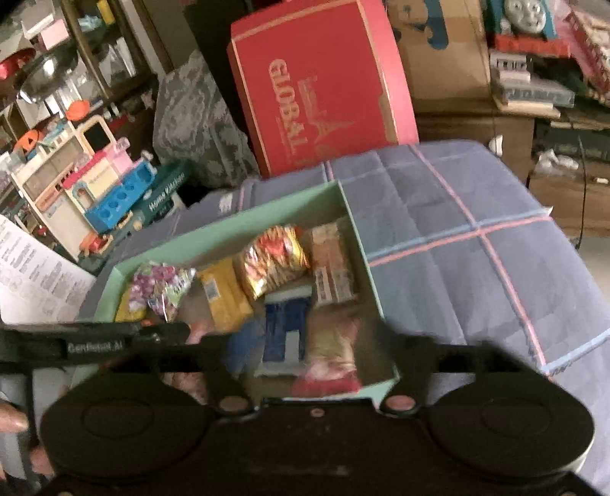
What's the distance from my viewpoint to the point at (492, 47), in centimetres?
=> 38 centimetres
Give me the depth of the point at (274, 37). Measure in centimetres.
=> 44 centimetres
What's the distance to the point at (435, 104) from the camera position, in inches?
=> 20 inches
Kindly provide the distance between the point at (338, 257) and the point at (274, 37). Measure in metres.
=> 0.46 metres
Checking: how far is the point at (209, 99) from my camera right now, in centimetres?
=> 82 centimetres
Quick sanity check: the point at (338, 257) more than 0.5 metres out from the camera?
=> no
